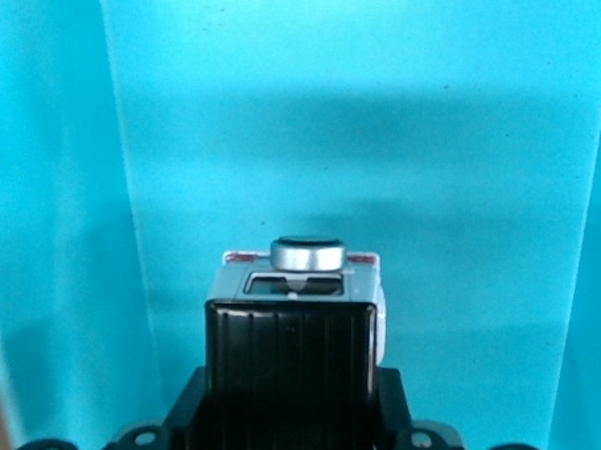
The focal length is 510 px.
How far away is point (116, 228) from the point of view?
0.780ft

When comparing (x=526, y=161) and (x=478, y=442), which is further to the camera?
(x=478, y=442)

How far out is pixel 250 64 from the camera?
22.0 cm

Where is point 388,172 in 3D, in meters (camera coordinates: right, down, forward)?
(0.041, -0.024, 0.234)

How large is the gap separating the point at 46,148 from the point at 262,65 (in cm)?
9.1

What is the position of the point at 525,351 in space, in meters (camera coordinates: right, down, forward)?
(0.119, 0.067, 0.264)

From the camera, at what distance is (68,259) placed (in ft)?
0.68

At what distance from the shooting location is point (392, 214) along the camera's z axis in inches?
9.50

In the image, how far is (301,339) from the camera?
13.0 centimetres

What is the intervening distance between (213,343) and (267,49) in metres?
0.14

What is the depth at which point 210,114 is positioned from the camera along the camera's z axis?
0.750 feet

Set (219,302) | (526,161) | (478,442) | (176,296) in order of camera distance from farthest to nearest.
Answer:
(478,442)
(176,296)
(526,161)
(219,302)

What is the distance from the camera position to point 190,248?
252mm

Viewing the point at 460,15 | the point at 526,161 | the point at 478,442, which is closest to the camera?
the point at 460,15

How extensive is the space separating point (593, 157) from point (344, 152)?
4.53 inches

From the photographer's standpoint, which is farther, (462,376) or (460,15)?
(462,376)

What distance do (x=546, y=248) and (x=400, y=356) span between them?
0.303 ft

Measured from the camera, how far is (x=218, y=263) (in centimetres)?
25.4

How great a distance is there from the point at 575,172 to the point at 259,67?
152 millimetres

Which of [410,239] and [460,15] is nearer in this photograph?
[460,15]

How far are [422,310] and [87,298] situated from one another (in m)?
0.16

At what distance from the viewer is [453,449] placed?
0.12 m

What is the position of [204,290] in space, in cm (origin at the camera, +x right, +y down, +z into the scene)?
(-4.8, 3.3, 26.0)
